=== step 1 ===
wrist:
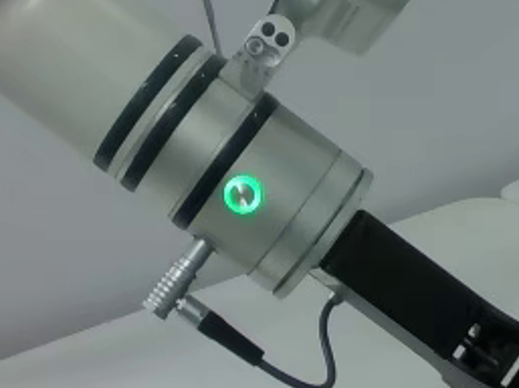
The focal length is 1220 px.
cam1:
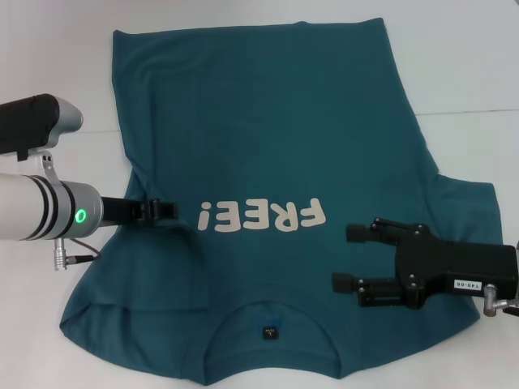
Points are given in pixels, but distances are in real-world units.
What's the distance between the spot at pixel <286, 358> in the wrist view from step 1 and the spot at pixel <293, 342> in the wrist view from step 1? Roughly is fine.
25 mm
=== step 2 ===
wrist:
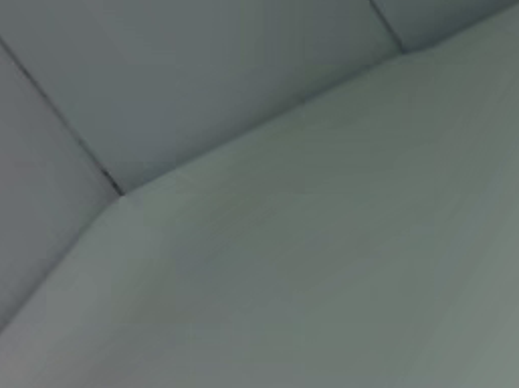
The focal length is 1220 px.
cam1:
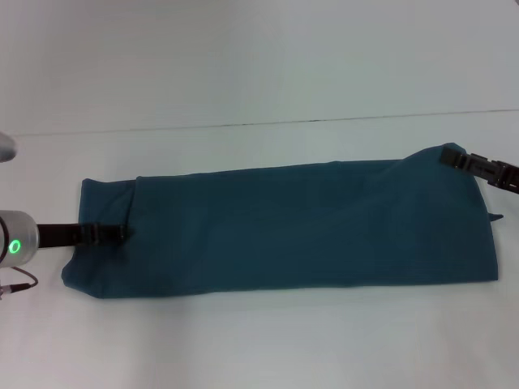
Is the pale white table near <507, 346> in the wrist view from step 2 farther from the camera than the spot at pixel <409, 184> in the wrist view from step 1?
No
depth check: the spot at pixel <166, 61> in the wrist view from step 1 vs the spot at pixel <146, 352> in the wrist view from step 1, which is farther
The spot at pixel <146, 352> in the wrist view from step 1
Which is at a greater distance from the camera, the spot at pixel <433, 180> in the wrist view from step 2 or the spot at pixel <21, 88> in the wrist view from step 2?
The spot at pixel <21, 88> in the wrist view from step 2
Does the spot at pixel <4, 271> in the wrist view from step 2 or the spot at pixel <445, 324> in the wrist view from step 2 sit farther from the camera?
The spot at pixel <4, 271> in the wrist view from step 2
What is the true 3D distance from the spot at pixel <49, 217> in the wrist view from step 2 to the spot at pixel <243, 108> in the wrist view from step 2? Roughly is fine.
246 mm
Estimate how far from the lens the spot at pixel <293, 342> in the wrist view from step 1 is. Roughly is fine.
775 mm
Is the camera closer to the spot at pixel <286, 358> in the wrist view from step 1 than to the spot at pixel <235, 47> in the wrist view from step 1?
Yes
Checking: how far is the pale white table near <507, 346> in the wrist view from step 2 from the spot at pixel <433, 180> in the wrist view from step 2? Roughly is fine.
248 mm
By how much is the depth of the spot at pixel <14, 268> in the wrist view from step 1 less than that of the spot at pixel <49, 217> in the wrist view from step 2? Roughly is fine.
386 mm
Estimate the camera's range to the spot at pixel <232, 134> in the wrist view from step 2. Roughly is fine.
1242 mm
